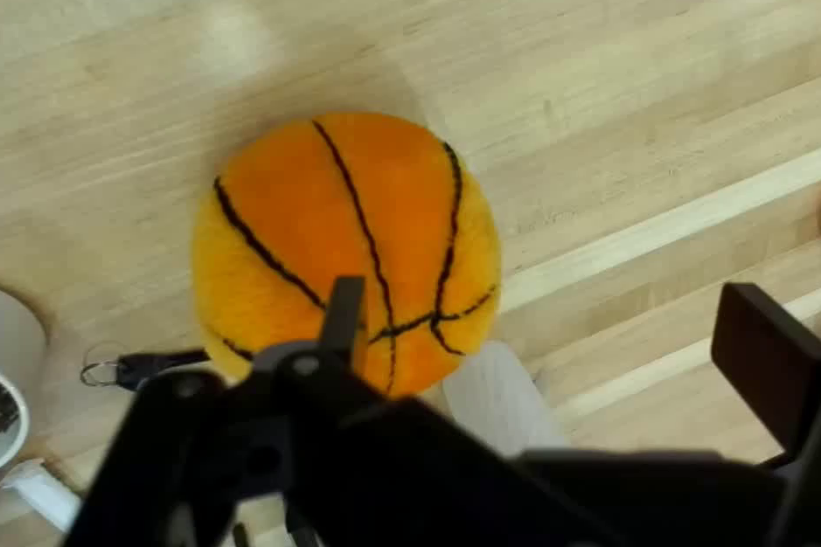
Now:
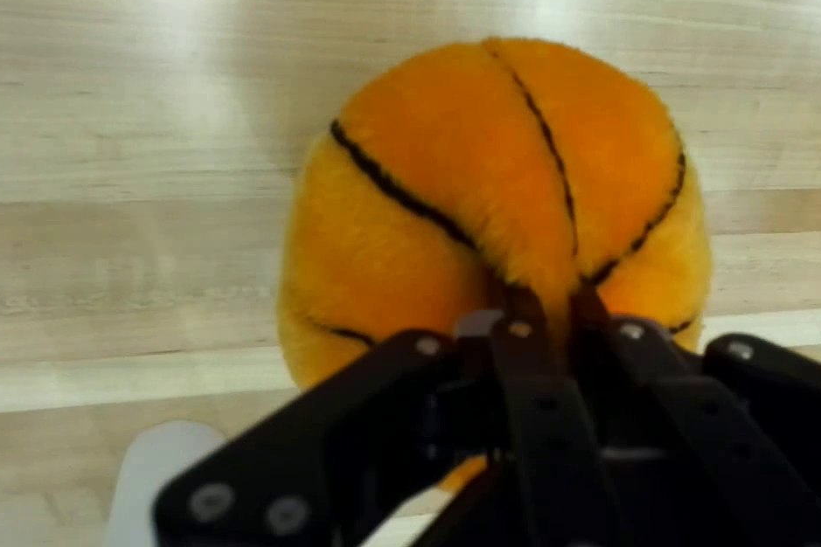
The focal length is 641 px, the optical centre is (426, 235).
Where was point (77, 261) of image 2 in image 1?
hidden
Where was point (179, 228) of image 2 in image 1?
hidden
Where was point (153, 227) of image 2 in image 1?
hidden
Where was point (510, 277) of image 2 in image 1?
moved
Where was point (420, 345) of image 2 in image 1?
on the gripper
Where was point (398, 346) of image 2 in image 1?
on the gripper
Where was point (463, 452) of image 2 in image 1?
on the gripper
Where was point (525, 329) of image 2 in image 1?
on the gripper
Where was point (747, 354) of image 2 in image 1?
on the gripper
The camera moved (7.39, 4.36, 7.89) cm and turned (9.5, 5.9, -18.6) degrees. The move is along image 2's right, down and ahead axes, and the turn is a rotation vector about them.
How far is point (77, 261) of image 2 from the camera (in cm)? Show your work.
Match in image 1: hidden, so can't triangulate
Estimated depth ≈ 26.9 cm
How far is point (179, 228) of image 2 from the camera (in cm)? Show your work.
Match in image 1: hidden, so can't triangulate
Estimated depth ≈ 27.2 cm
